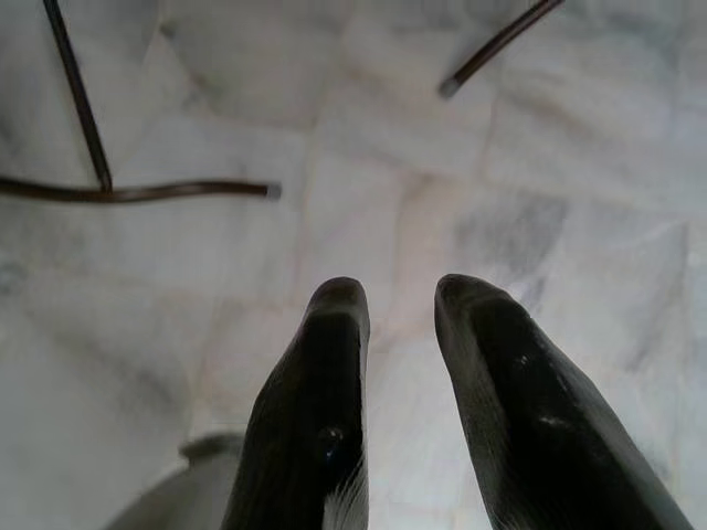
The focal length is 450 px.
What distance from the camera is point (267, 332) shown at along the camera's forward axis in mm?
668

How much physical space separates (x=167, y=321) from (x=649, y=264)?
2.466ft

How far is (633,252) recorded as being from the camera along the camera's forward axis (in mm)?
701

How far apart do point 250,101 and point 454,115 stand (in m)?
0.362

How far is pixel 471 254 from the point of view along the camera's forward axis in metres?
0.693

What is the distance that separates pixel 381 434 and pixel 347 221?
0.324m

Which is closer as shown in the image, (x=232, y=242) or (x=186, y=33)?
(x=232, y=242)

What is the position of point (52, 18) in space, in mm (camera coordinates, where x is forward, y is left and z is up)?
(680, 464, 371)

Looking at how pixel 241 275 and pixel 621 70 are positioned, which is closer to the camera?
pixel 241 275

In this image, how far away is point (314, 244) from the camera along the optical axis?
27.64 inches

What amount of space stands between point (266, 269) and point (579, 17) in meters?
0.728

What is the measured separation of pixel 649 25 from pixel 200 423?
102.2cm

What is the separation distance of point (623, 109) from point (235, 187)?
67.8cm

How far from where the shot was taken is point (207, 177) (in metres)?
0.759

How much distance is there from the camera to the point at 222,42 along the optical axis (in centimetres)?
81.9

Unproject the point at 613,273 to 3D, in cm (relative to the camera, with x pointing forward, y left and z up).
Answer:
(69.0, -40.1, -1.9)

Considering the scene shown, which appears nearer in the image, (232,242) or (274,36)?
(232,242)

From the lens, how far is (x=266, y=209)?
0.727 m

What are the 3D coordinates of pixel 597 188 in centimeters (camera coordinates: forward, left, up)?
(73.6, -40.0, 12.0)

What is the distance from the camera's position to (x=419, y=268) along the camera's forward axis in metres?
0.688

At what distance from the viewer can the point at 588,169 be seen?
74.6cm
